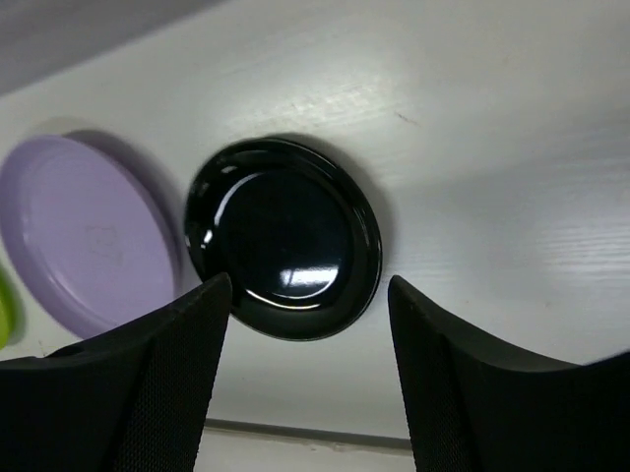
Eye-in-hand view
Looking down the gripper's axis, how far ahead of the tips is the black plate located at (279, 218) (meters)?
0.096 meters
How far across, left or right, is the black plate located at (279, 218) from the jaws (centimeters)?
left: 2.5 centimeters
